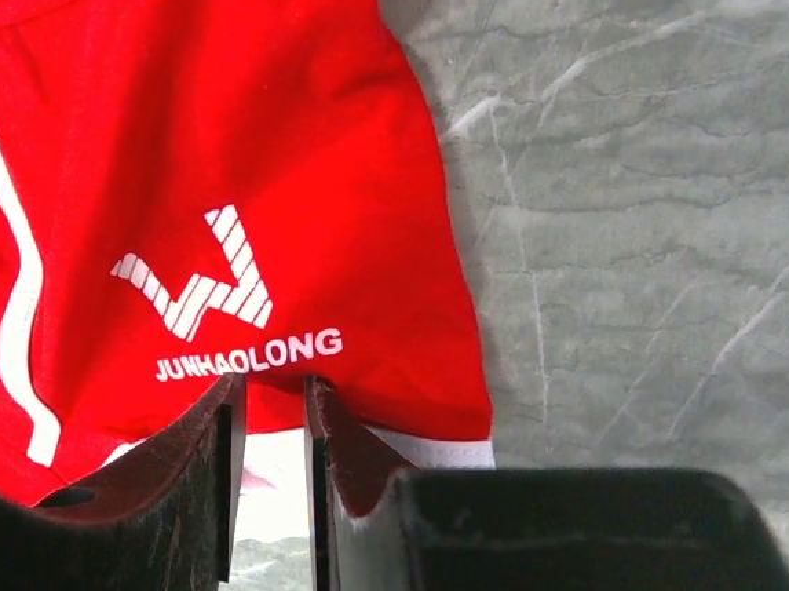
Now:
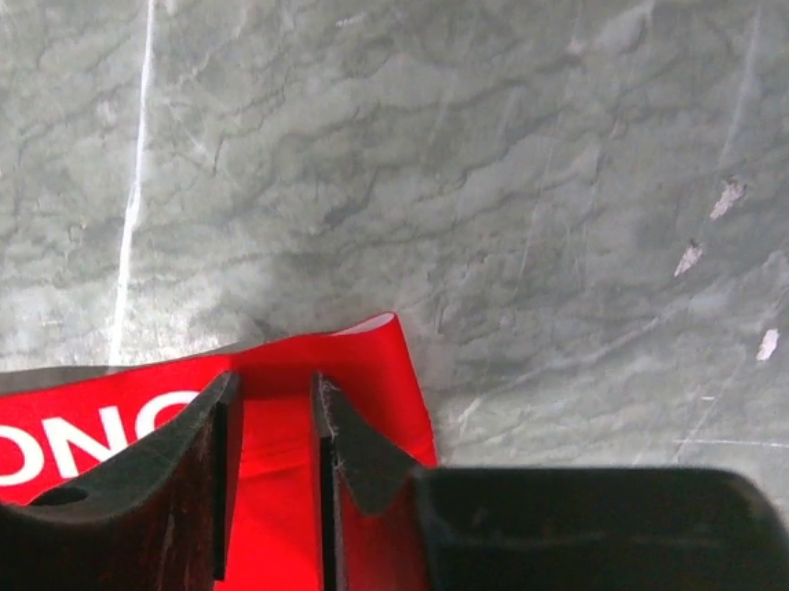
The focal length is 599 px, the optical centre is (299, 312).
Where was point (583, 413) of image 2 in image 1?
[757, 118]
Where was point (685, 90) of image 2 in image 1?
out of view
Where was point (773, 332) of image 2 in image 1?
out of view
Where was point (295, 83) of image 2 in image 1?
out of view
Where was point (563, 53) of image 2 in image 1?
out of view
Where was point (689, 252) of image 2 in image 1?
out of view
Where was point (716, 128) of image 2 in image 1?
out of view
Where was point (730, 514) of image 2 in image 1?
on the gripper
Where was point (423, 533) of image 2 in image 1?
on the gripper
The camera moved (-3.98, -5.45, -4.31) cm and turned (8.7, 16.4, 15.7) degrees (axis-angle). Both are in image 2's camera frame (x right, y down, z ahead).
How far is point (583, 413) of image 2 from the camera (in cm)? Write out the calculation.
Match in image 1: (757, 118)
Lens distortion: small
Without the rotation = (757, 118) rotated by (-8.7, -16.4, -15.7) degrees = (475, 159)
Disparity in y = 159 - 413 = -254 px
Pixels from centre = 159 - 312 = -153 px
Depth = (focal length × move down - pixels from centre × move ahead) / disparity = (599 × (-5.45) - (-153) × (-4.31)) / (-254) = (-3264.55 - 659.43) / (-254) = -3923.98 / (-254) = 15.4 cm
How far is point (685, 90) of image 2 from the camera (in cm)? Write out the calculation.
Match in image 1: out of view, so can't triangulate
Estimated depth ≈ 12.2 cm
